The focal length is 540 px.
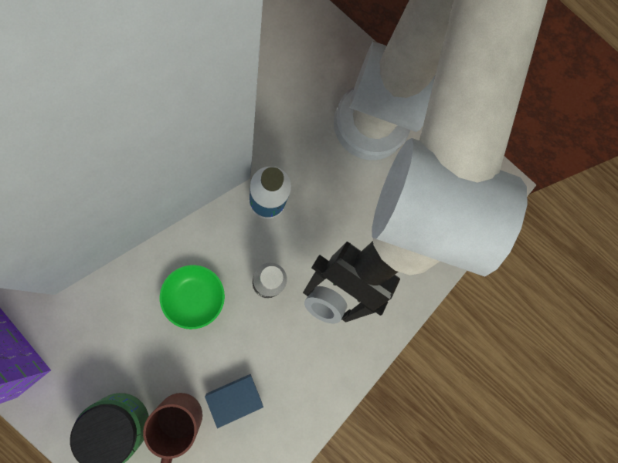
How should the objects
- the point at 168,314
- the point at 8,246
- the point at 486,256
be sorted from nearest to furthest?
the point at 486,256, the point at 8,246, the point at 168,314

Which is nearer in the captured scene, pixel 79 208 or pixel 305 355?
pixel 79 208

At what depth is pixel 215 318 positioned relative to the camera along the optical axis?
2.612 feet

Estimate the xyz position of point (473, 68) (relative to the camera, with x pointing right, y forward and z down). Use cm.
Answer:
(12.8, 42.2, -12.7)

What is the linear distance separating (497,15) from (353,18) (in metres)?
0.547

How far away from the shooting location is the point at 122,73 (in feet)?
1.171

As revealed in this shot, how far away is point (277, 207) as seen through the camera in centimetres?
77.9

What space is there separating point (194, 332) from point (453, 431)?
37.65 inches

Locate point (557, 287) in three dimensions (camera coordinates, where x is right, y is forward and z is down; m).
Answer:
(0.722, 1.580, 0.163)

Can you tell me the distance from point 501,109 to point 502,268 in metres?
1.226

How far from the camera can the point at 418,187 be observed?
1.409 ft

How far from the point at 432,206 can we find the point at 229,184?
1.460ft

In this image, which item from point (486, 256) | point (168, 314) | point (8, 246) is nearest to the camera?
point (486, 256)

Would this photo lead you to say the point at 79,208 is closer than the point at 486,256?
No

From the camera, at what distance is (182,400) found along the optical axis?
0.730 m

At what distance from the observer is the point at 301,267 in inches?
33.34

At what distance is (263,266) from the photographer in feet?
2.448

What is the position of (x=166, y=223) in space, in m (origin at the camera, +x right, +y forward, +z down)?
(-0.210, 0.802, -0.012)

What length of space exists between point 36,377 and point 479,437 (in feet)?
3.855

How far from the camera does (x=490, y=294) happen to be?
155.1 cm

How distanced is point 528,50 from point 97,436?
0.647m

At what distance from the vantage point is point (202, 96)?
0.464 metres

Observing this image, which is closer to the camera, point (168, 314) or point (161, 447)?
point (161, 447)
